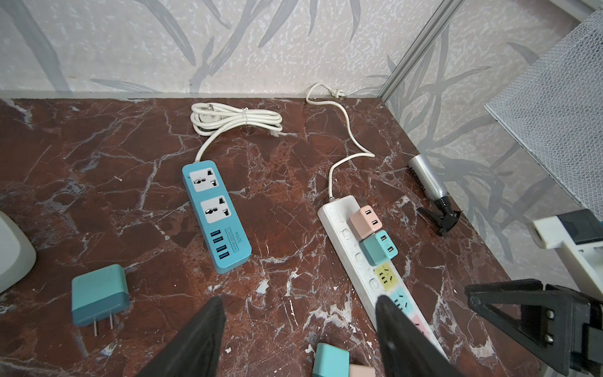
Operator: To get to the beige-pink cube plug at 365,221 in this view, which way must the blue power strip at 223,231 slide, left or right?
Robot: right
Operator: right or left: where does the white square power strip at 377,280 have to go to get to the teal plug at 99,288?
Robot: left
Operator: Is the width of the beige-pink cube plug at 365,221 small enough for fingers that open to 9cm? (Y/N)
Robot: Y.
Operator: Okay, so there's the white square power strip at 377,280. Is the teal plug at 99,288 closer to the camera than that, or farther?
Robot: closer
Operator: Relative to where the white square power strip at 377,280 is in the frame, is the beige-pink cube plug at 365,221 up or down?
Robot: up
